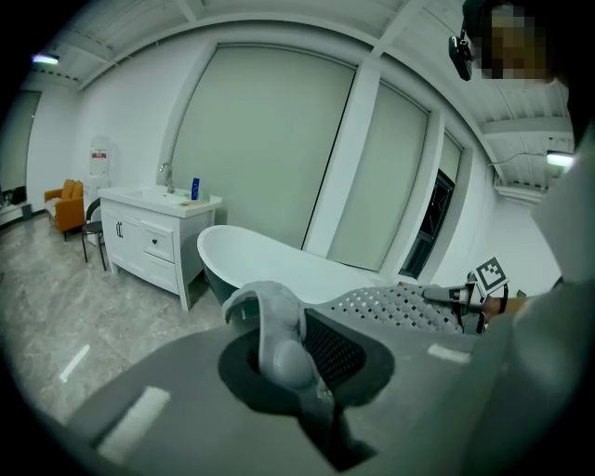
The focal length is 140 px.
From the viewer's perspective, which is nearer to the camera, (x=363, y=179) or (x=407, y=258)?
(x=363, y=179)

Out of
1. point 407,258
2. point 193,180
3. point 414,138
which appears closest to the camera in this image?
point 193,180

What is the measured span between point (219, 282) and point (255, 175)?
0.909 meters

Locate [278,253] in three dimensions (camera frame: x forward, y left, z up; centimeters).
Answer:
(105.6, 15.5, -10.1)

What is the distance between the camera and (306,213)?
121.4 centimetres

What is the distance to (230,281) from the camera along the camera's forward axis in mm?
467

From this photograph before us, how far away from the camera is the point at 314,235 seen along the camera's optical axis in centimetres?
114.0

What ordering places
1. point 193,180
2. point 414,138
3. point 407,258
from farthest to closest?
1. point 407,258
2. point 414,138
3. point 193,180

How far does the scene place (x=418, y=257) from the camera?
1.645 metres

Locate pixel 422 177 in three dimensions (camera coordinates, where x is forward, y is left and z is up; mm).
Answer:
(1051, -1219, 623)

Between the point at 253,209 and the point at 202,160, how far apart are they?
0.626 m

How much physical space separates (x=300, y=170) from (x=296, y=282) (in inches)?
36.12

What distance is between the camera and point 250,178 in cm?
106.5

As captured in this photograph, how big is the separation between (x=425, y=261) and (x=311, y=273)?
5.513ft

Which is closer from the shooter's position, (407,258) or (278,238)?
(278,238)

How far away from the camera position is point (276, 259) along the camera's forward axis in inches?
41.54

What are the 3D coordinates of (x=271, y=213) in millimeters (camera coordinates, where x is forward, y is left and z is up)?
(1182, 231, 230)

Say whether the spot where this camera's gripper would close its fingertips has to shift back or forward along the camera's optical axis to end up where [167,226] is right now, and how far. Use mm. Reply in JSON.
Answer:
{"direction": "forward", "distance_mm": 463}

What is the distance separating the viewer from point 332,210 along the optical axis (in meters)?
1.084

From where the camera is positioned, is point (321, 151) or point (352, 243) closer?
point (321, 151)

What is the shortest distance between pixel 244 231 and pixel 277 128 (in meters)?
0.870

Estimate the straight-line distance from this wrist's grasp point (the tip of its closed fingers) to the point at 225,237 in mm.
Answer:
851

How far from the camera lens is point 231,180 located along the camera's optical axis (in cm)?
105.0

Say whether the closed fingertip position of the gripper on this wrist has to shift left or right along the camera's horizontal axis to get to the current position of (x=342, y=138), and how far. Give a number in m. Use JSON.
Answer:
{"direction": "right", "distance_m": 0.323}

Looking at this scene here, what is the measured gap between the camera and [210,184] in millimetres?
1031

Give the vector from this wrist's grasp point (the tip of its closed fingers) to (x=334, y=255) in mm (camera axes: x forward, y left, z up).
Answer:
(1228, -336, -94)

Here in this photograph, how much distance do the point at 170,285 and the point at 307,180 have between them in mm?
1269
